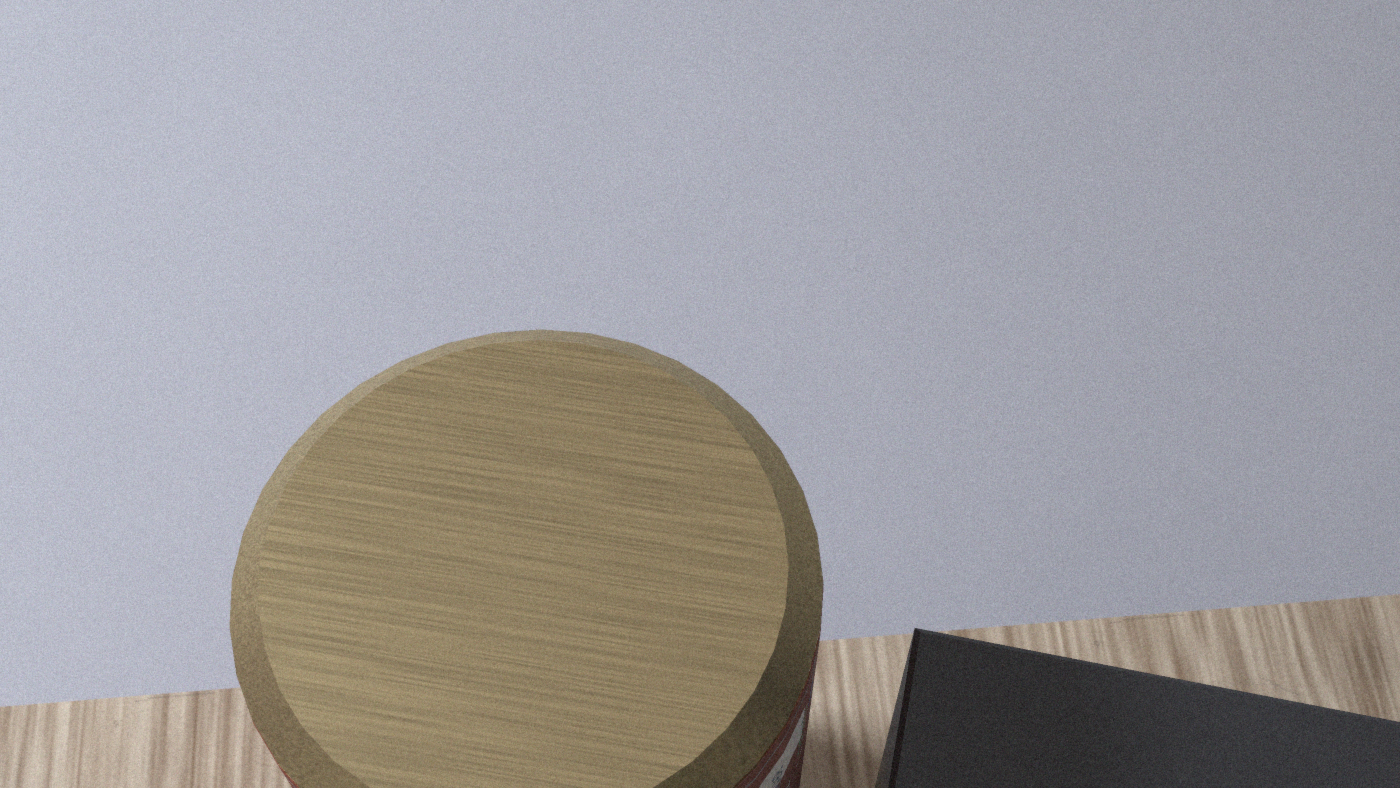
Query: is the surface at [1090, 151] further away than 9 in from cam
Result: yes
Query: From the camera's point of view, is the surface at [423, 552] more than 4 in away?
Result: yes
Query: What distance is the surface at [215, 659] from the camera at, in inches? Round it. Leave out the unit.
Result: 13
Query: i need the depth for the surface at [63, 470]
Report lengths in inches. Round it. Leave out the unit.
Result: 14
